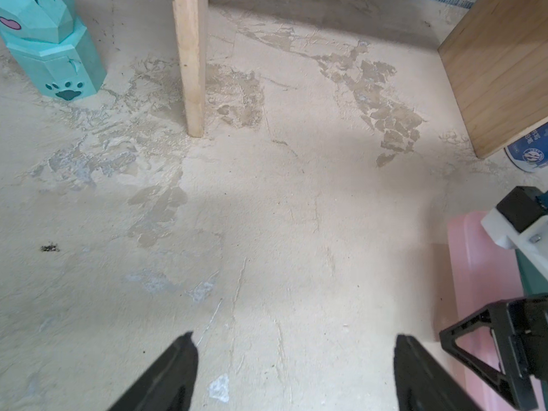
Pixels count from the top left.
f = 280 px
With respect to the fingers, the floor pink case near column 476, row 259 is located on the right.
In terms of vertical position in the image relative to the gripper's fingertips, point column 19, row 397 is further down.
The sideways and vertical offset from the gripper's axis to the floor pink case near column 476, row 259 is 17 centimetres to the right and 9 centimetres down.
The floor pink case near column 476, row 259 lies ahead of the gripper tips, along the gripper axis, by 15 centimetres.
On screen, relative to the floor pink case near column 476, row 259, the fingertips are lower.
